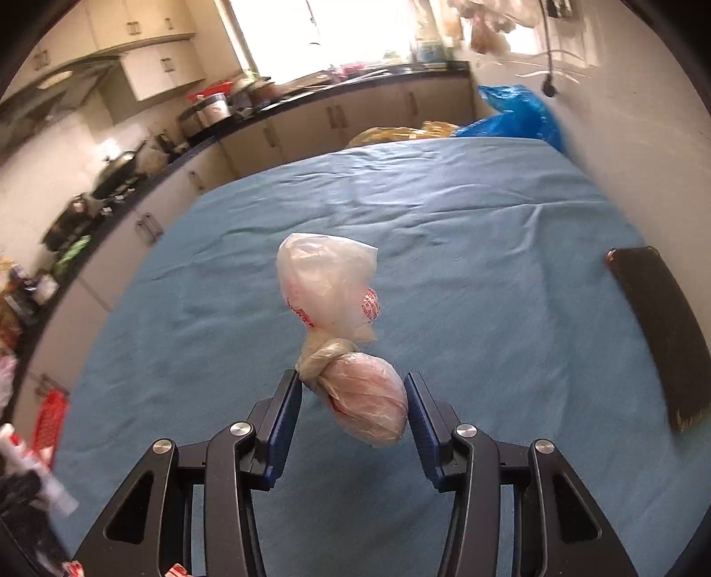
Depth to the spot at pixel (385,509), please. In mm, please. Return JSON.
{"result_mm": 105}
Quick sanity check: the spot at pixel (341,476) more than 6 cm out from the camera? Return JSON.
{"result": true}
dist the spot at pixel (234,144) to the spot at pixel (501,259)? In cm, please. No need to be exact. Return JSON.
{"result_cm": 164}
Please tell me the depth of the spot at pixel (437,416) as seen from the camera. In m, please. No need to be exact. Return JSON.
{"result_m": 0.08}
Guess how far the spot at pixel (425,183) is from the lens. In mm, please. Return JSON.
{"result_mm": 284}
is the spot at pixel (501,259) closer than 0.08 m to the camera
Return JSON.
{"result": false}
